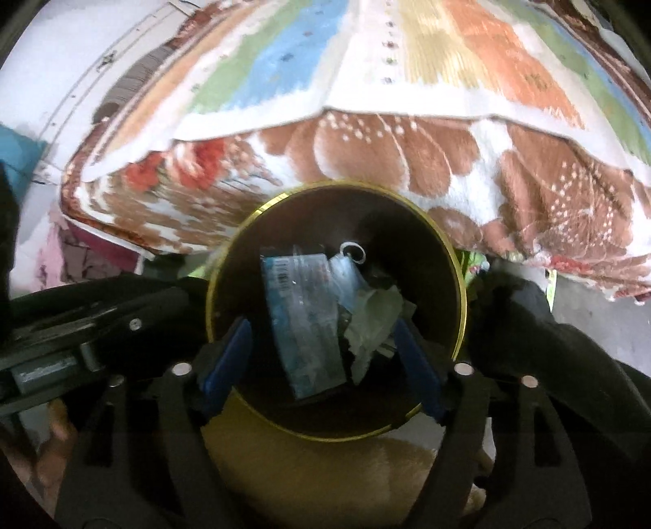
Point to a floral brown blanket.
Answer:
(407, 154)

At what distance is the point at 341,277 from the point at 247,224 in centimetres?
14.6

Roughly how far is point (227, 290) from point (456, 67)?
1.152 ft

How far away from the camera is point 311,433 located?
0.177m

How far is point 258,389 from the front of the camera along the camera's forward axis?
0.747 ft

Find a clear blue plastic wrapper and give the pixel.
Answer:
[302, 313]

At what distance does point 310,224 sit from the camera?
1.015 ft

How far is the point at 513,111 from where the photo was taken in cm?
14.7

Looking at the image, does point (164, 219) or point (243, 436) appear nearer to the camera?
point (243, 436)

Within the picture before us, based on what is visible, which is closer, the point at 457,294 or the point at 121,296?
the point at 457,294

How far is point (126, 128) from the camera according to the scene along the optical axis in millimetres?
382

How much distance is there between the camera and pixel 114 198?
1.224 feet

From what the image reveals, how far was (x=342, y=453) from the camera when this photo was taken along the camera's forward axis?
0.651 feet

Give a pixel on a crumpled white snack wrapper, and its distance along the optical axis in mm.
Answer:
[376,322], 311 mm

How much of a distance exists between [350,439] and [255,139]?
29.1cm

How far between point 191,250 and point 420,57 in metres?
0.780

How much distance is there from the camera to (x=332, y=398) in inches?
10.17

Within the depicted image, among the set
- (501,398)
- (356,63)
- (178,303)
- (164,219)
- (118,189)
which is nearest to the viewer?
(501,398)

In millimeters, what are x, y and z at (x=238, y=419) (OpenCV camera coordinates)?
(-100, 193, 240)

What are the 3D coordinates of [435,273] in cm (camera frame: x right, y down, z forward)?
(11.0, 1.5, 22.7)
